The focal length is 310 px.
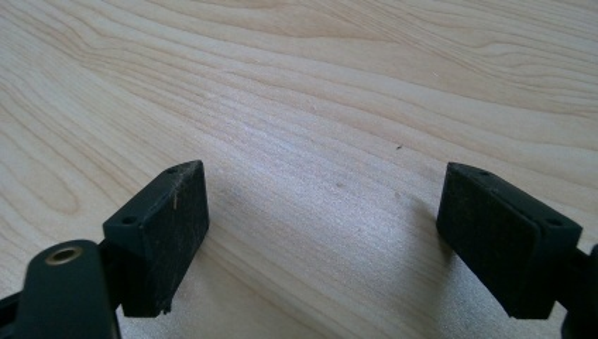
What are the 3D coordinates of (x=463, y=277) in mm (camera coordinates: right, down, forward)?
(51, 34, 94)

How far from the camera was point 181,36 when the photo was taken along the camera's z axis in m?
0.143

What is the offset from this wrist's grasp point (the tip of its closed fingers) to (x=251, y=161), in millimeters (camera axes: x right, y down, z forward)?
(-26, -9, 0)

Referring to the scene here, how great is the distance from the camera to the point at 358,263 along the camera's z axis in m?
0.096

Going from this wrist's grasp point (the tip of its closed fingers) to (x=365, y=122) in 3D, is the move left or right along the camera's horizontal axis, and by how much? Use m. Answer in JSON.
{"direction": "right", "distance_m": 0.018}

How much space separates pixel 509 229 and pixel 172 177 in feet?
0.259

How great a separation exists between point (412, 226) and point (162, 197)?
0.253 feet

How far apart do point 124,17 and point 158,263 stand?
13.9 cm

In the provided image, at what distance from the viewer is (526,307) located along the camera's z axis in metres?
0.064

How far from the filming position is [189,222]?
7.9 cm

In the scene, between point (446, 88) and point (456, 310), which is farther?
point (446, 88)

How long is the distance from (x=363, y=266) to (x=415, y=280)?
0.053ft

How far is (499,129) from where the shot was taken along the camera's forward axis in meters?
0.120

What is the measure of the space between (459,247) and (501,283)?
15 mm

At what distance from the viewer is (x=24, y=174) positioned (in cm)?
11.0

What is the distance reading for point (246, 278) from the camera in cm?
9.4

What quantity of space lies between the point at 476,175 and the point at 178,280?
7.8 cm

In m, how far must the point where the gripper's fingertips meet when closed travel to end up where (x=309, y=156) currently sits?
0.012

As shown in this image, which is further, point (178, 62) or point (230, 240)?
point (178, 62)

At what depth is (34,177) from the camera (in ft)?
0.358

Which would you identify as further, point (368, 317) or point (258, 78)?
point (258, 78)

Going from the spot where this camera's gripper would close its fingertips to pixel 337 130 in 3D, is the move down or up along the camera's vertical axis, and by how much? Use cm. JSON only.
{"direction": "up", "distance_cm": 2.1}

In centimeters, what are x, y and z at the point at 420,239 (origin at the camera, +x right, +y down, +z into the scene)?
(4.0, 2.3, 10.0)

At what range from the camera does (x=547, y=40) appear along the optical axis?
0.144 m

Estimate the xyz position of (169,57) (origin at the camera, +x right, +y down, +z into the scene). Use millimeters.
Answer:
(-58, -50, 137)
